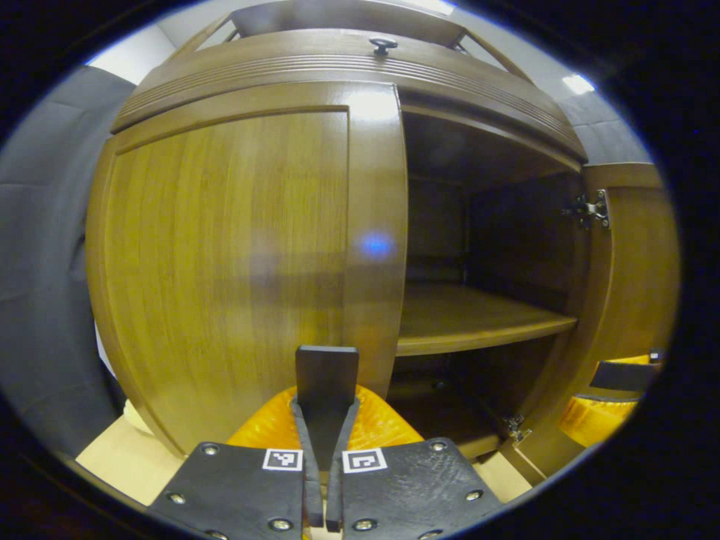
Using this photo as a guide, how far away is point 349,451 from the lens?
6.1cm

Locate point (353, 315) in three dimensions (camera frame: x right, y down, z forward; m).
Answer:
(-0.003, 0.030, 0.137)

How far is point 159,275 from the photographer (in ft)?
0.42

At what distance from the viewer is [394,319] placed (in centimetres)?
13.8

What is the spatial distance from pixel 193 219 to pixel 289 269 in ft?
0.26

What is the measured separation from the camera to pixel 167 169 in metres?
0.12

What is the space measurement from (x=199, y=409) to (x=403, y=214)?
0.828 ft

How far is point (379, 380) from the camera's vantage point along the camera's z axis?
139 millimetres

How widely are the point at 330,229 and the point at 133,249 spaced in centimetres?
15.4

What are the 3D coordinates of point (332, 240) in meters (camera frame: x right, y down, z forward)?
(-0.016, -0.020, 0.139)

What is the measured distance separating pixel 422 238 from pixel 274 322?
46.5cm

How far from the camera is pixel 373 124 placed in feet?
0.41

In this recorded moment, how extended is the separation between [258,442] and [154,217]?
174 mm

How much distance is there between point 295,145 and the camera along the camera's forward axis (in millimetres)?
129

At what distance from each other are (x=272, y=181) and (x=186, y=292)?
104 mm

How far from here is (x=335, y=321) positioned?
0.481 ft

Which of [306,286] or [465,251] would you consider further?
[465,251]

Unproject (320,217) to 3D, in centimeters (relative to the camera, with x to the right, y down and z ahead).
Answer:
(-2.3, -3.5, 13.7)

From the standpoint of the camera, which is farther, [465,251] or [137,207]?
[465,251]

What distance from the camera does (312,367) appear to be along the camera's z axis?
0.11 metres
